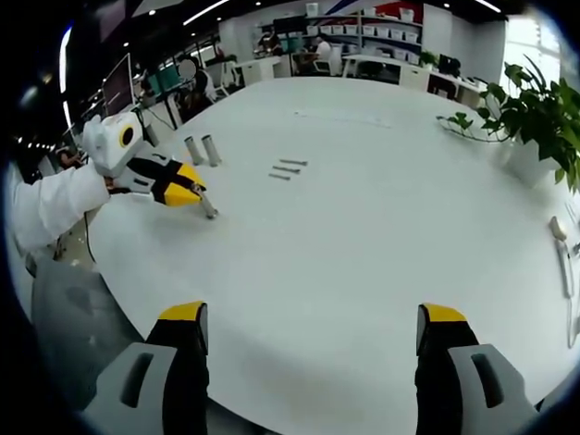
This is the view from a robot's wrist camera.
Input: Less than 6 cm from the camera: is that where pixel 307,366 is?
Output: no
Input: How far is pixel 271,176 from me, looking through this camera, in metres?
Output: Looks like 0.317 m.
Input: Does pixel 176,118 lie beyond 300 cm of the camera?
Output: no
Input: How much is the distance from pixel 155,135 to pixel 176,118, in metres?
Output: Close to 0.300 m.
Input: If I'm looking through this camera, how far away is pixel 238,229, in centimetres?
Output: Approximately 25.6 cm.
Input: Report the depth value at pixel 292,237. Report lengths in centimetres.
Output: Maybe 23.5 cm.
